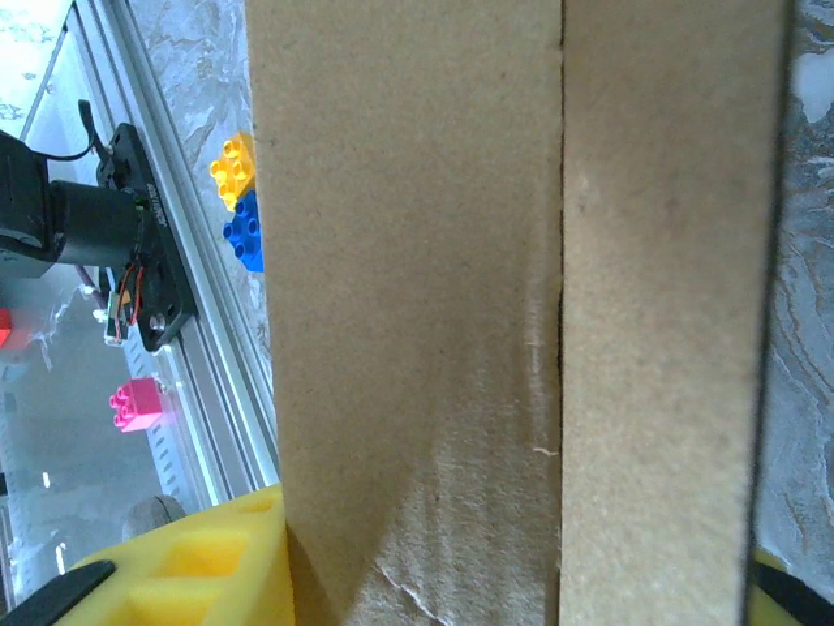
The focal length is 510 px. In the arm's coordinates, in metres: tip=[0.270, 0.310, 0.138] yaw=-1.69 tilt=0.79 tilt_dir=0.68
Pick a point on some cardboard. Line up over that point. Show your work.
Cardboard: at (409, 114)
Spot straight below the gripper: (424, 506)
Gap right in the image ≈ 0.021 m, after correcting for the viewing angle (in raw pixels, the point is left of the landing spot)
Gap up in the image ≈ 0.056 m
Image right, in the arm's axes = (cos(yaw), sin(yaw)) = (cos(-1.69), sin(-1.69)) = (-0.119, -0.993)
Image up, in the arm's axes = (-sin(yaw), cos(yaw)) = (0.993, -0.119)
Move = gap right · image right + gap up · image up = 0.021 · (-0.119, -0.993) + 0.056 · (0.993, -0.119) = (0.053, -0.028) m
Target = tip + move = (0.270, 0.310) + (0.053, -0.028) = (0.323, 0.282) m
Distance to move = √(0.053² + (-0.028)²) = 0.060 m
Lined up before moving (within 0.02 m)? 0.060 ≥ 0.02, so no
